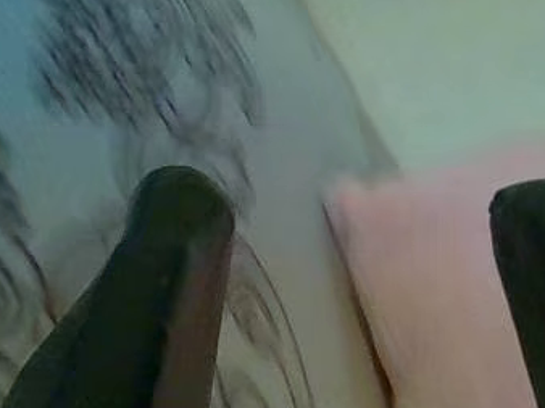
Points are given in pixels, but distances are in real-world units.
Could you work out the distance between the spot at pixel column 139, row 194 and the spot at pixel column 158, row 257?

2.4 cm

Could you work out the distance between the spot at pixel column 202, row 12 and the spot at pixel column 20, row 204?
(A) 27.2 cm
(B) 13.4 cm

(B)

Could you work out the distance between the spot at pixel column 273, row 99 and the spot at pixel column 378, row 249?
(A) 7.4 cm
(B) 13.6 cm
(C) 2.2 cm
(D) 4.1 cm

(A)

distance camera the spot at pixel column 273, row 99
(A) 26.9 cm
(B) 7.3 cm
(C) 3.8 cm
(D) 14.0 cm

(A)

Range to the spot at pixel column 158, row 257?
(A) 2.2 cm
(B) 7.7 cm
(C) 14.2 cm
(D) 4.1 cm

(B)

